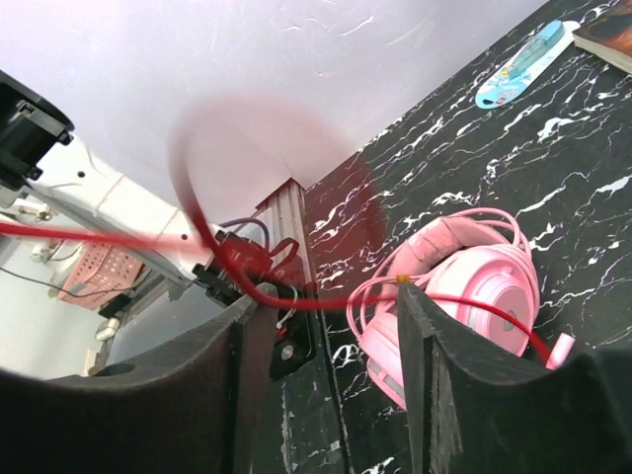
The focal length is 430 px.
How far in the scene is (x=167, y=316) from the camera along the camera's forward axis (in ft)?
2.861

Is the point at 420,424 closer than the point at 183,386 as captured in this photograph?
No

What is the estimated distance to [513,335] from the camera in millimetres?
311

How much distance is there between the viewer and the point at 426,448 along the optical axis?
89 mm

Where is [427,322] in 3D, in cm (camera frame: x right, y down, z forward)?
(2.7, 2.0, 10.0)

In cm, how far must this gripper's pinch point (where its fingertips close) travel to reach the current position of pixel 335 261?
45.3

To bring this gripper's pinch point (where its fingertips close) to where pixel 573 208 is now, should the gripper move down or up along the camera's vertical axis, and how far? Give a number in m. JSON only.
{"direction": "up", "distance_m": 0.047}

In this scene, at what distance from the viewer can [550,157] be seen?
44.8cm

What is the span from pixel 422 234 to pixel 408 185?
15.7 cm

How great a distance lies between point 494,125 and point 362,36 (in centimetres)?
28.4

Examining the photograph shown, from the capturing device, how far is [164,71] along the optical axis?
27.67 inches

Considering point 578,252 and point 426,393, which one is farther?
point 578,252

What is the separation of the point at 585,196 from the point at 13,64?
31.46 inches

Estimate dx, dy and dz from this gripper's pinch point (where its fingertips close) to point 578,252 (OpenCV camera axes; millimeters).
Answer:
(230, -5, 214)

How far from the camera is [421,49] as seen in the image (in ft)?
2.345

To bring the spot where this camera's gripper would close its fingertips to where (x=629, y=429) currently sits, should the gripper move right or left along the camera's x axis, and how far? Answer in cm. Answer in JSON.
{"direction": "right", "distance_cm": 1.6}

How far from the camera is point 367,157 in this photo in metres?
0.715

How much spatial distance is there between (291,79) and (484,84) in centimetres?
31.3

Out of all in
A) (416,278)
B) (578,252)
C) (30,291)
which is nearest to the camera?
(578,252)

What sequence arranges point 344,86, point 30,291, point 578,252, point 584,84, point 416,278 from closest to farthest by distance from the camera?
point 578,252 < point 416,278 < point 584,84 < point 344,86 < point 30,291

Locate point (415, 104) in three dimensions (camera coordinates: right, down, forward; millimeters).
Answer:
(170, -226, 717)

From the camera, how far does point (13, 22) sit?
2.127 ft

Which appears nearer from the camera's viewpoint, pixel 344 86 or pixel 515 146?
pixel 515 146

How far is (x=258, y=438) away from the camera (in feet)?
1.624

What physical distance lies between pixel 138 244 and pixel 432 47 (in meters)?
0.561

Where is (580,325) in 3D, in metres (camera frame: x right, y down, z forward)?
(0.215, 0.072, 0.326)

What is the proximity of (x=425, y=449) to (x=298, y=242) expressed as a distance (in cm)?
61.6
